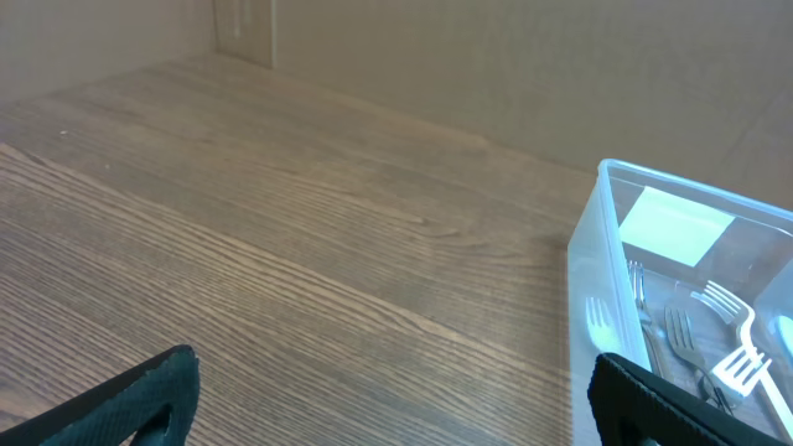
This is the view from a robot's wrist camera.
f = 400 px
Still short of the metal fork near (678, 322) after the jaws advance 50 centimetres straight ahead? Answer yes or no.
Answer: no
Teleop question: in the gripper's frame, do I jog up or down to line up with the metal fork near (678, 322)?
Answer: down
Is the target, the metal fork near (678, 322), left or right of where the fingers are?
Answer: right
